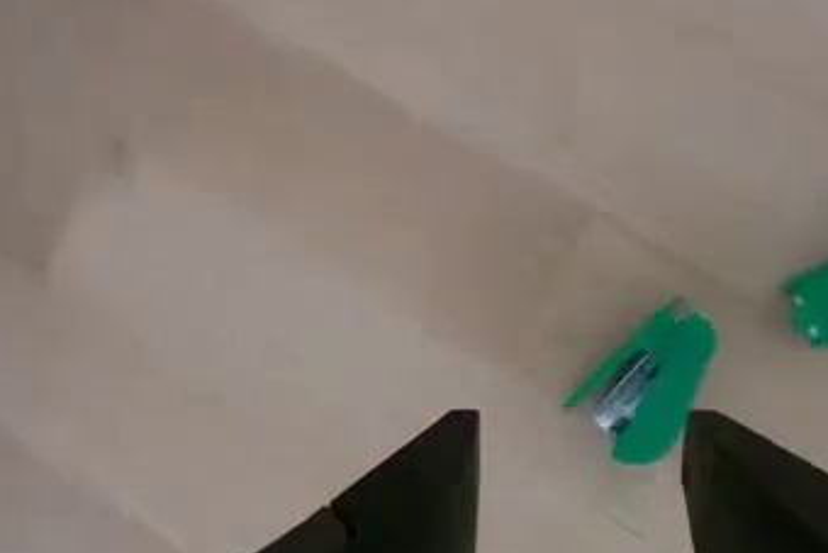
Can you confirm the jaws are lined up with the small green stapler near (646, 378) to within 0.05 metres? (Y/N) Y
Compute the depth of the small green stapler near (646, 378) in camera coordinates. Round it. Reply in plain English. Relative to the camera, the small green stapler near (646, 378) sits at a depth of 0.19 metres.
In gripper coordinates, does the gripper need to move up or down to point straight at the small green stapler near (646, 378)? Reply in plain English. In the gripper frame, the vertical direction toward the small green stapler near (646, 378) is down.
